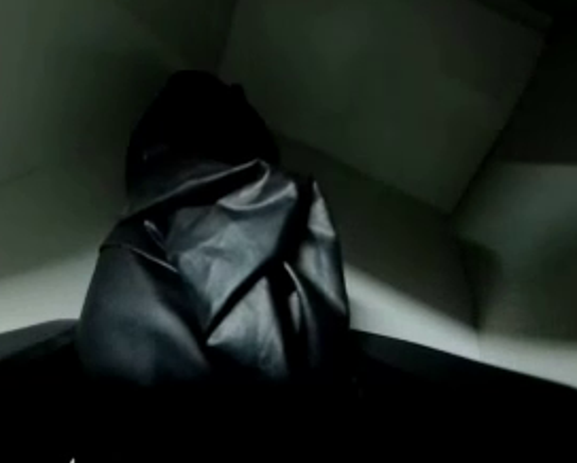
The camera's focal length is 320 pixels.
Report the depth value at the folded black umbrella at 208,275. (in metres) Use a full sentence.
The folded black umbrella at 208,275 has a depth from the camera of 0.096 metres.
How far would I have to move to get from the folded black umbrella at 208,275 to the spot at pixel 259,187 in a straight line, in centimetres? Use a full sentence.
The distance separating the folded black umbrella at 208,275 and the spot at pixel 259,187 is roughly 3.2 centimetres.
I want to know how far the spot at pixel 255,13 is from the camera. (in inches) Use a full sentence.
Relative to the camera, the spot at pixel 255,13 sits at a depth of 10.4 inches.
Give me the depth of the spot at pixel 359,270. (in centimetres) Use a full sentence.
Seen from the camera, the spot at pixel 359,270 lies at a depth of 21.8 centimetres.
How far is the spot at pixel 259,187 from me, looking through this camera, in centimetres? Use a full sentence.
The camera is separated from the spot at pixel 259,187 by 10.4 centimetres.
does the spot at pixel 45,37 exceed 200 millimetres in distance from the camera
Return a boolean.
false
